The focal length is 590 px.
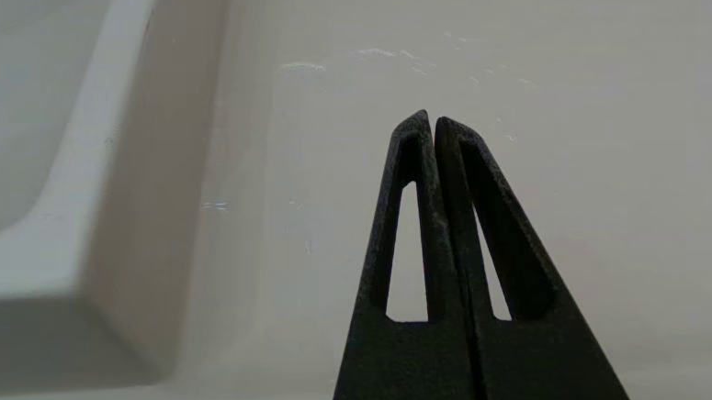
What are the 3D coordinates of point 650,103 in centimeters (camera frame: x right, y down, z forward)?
(11.9, -3.9, 23.0)

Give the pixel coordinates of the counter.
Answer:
(585,60)

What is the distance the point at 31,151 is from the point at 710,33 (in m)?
0.310

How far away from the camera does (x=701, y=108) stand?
226 mm

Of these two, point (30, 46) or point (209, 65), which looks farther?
point (30, 46)

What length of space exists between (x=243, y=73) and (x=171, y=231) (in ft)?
0.292

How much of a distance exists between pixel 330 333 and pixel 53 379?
0.277ft

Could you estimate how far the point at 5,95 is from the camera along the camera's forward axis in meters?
0.306

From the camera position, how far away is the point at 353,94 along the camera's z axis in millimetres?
246

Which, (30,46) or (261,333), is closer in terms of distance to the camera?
(261,333)

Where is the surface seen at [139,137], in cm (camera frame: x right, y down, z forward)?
(-6.4, -1.9, 18.0)

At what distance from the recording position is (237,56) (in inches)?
10.41

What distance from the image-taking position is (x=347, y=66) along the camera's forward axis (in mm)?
254

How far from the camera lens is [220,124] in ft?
0.806

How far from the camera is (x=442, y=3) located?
27.0 centimetres

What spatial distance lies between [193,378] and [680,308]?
15.7 cm

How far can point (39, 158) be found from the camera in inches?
10.88

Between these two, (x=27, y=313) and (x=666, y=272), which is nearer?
(x=27, y=313)
